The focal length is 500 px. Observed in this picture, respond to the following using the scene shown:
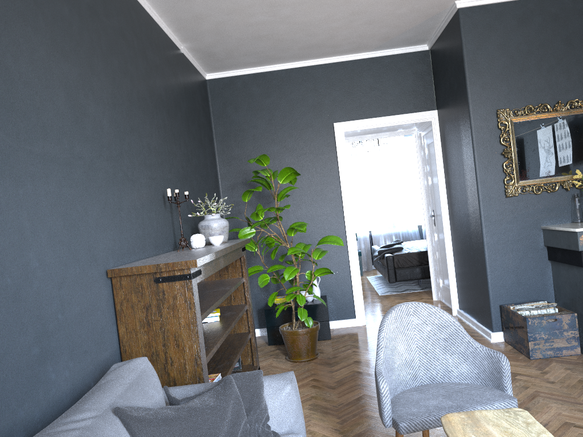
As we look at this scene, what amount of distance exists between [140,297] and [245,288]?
1.78 metres

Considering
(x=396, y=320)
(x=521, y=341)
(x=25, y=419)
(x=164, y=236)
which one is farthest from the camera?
(x=521, y=341)

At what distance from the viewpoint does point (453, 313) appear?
5612mm

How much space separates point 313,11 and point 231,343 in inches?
111

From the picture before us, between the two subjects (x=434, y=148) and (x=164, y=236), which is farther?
(x=434, y=148)

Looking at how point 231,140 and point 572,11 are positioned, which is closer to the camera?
point 572,11

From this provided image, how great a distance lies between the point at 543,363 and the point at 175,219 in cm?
298

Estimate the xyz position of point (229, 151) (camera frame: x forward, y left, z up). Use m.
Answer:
(5.70, 0.70, 0.85)

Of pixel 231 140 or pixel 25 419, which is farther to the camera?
pixel 231 140

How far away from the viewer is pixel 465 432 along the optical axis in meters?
1.69

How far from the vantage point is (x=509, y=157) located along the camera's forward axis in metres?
4.38

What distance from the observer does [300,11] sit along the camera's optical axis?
4.19 metres

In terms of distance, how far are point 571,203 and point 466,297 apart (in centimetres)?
139

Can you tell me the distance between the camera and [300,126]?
18.5 ft

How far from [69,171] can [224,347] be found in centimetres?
208

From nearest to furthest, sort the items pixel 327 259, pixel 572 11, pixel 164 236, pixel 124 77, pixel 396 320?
pixel 396 320 < pixel 124 77 < pixel 164 236 < pixel 572 11 < pixel 327 259

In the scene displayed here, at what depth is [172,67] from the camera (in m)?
4.28

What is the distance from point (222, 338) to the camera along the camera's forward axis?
3205 millimetres

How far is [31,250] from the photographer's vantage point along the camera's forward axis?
6.23 ft

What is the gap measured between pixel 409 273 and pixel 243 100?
11.5 feet

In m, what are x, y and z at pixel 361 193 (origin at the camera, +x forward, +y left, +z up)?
(10.12, -1.41, 0.67)

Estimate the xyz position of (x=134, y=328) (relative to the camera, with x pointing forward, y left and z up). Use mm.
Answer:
(2534, 787, -513)

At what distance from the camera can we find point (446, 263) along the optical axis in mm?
6062
